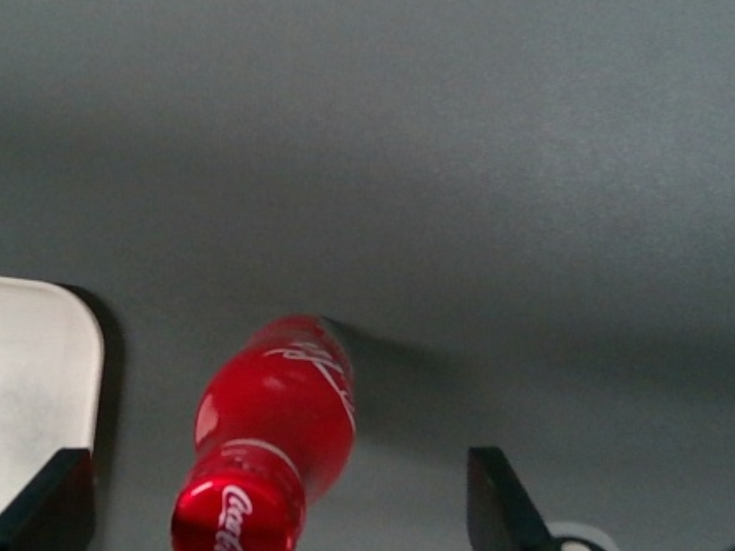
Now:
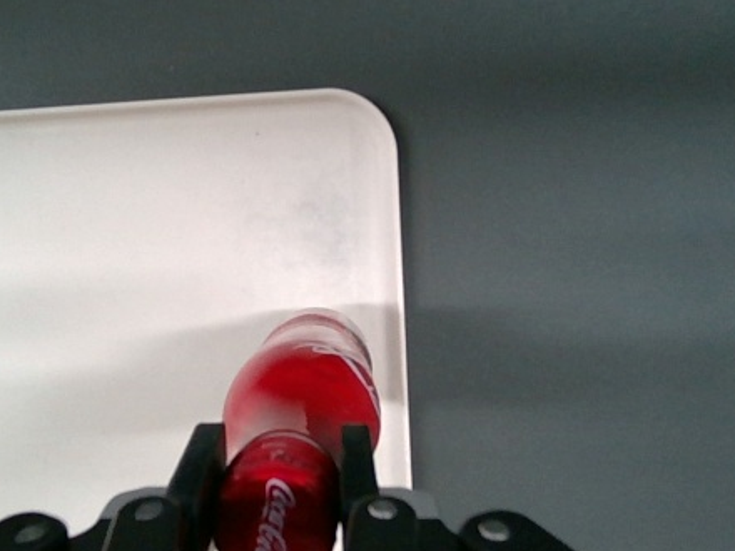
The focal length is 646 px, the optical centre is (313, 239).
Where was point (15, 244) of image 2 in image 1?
out of view
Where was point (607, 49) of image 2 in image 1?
[344, 287]
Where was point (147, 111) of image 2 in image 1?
out of view
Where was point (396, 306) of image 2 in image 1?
hidden
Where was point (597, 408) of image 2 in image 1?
out of view
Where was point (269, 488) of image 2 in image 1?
moved
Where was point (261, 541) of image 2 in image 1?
moved
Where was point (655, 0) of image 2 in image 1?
[400, 246]
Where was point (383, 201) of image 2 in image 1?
[88, 404]
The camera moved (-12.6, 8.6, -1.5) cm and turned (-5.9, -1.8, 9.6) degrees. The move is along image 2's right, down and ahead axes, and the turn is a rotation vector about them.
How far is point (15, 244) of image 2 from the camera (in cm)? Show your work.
Same point in image 1: out of view, so can't triangulate
Estimated depth ≈ 35.6 cm
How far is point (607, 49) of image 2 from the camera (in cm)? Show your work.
Same point in image 1: (344, 287)
Lens distortion: small
Without the rotation = (344, 287) rotated by (5.9, 1.8, -9.6) degrees = (366, 213)
Parallax in x = 366 − 607 = -241 px
Pixels from centre = 366 − 313 = 53 px
Depth = (focal length × move right − pixels from centre × move ahead) ÷ parallax = (646 × (-12.6) − 53 × (-1.5)) ÷ (-241) = (-8139.6 − (-79.5)) ÷ (-241) = -8060.1 ÷ (-241) = 33.4 cm
